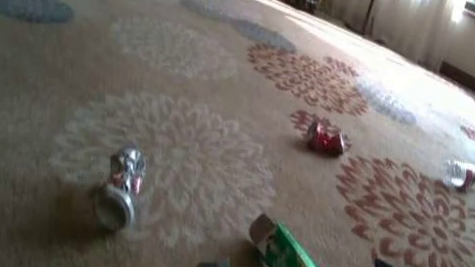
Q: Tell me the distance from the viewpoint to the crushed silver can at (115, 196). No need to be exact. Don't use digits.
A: Four hundred sixty-one millimetres.
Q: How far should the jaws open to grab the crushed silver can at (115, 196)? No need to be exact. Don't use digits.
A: Fifty-three millimetres.
